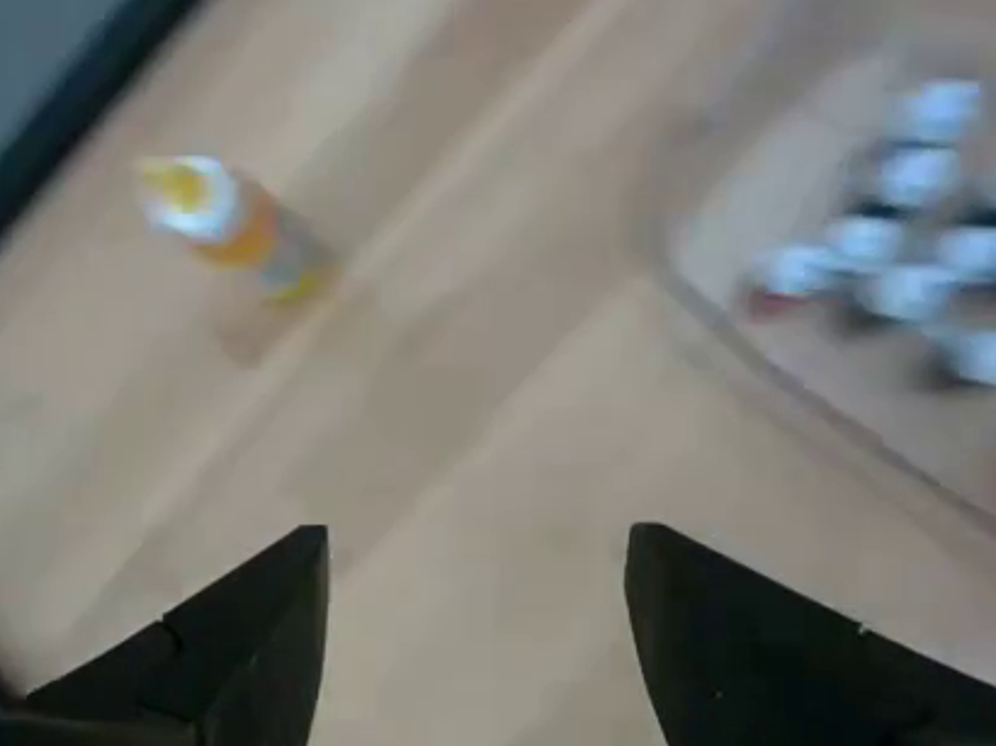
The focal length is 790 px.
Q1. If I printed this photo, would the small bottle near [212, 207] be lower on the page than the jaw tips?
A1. No.

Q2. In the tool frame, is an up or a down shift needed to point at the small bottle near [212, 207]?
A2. Move up.

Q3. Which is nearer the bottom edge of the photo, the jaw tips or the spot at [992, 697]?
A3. The spot at [992, 697] is nearer the bottom of the photo than the jaw tips.

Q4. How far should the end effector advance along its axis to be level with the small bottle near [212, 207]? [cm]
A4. About 17.2 cm along the axis.

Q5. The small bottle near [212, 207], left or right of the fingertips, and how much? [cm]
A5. It comes to 6.7 cm left.

